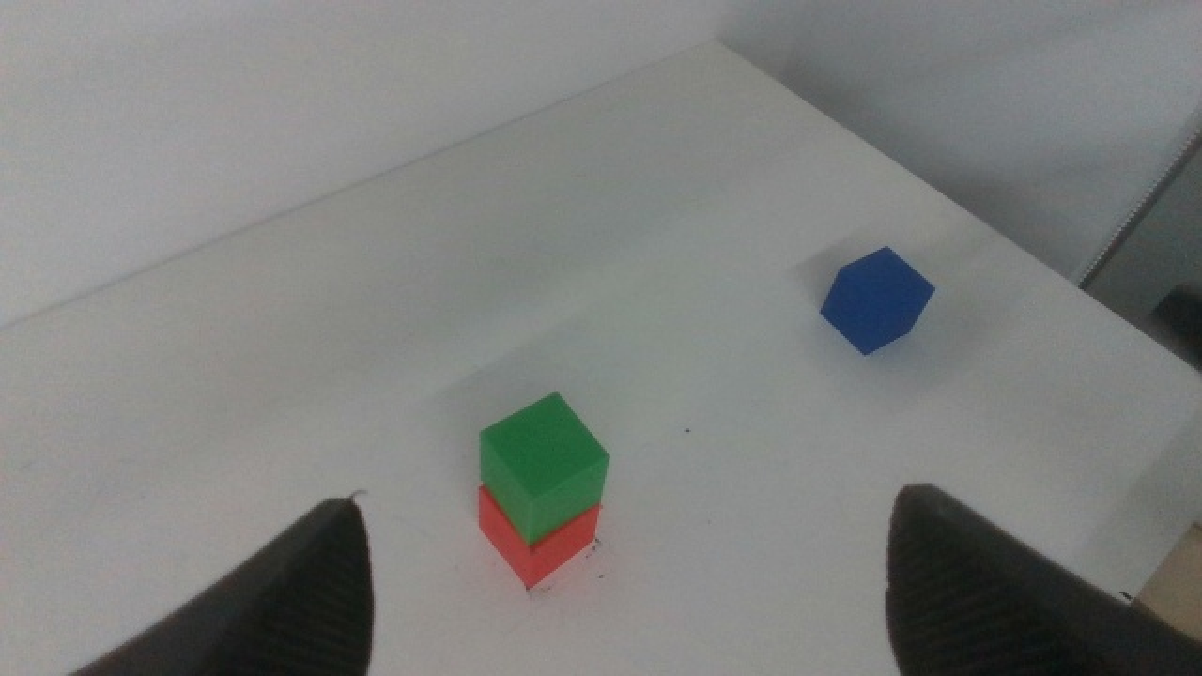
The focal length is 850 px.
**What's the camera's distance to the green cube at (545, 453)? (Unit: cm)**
About 44 cm.

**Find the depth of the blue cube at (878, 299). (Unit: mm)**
About 613 mm.

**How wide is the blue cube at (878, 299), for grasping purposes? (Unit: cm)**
About 7 cm.

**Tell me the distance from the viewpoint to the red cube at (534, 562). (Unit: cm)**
About 48 cm.

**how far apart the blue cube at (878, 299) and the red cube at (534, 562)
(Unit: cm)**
About 31 cm.

